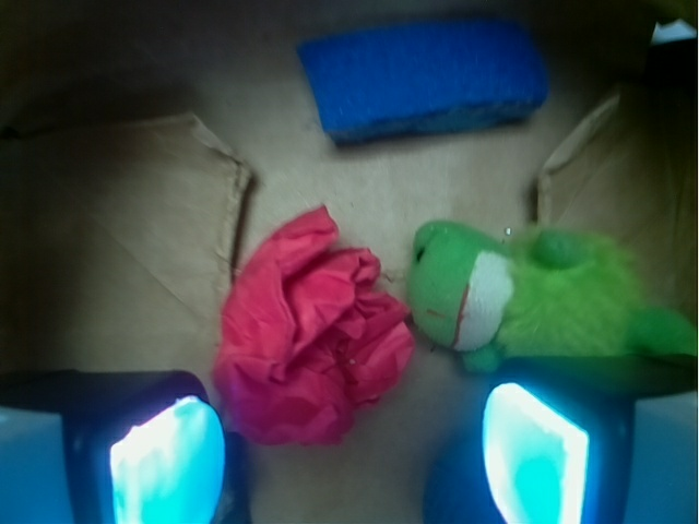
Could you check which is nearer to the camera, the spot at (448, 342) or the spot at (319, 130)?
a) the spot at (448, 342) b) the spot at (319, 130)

a)

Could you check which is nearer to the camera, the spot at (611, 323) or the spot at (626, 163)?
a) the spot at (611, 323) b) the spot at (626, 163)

a)

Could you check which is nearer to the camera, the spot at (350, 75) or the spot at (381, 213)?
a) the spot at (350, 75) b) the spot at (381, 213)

a)

